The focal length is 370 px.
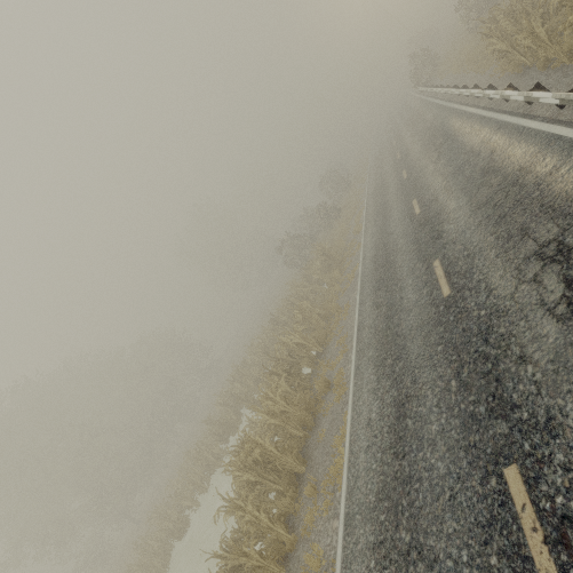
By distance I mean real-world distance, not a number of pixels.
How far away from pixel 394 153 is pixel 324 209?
8.99 m

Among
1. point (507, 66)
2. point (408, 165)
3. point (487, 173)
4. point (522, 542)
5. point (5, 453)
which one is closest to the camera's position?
point (522, 542)

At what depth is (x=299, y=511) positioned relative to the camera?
870 centimetres

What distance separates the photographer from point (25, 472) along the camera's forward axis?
28.0m

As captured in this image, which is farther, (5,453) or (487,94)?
(5,453)

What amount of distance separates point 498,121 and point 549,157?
4726 millimetres

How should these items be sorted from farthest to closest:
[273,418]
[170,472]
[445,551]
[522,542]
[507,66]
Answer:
[170,472]
[507,66]
[273,418]
[445,551]
[522,542]

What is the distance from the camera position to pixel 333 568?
6.07 metres

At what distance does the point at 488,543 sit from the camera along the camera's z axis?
12.7ft

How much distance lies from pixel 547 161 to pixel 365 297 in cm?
676

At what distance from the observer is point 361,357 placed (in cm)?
1015

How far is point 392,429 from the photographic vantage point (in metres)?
6.74

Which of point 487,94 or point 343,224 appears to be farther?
point 343,224

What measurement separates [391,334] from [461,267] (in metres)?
2.35

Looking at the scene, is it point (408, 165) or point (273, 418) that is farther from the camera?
point (408, 165)

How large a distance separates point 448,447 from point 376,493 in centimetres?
172

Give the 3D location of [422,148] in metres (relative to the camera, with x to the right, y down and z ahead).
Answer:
(6.83, -6.91, 18.32)

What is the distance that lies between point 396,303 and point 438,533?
6137 mm
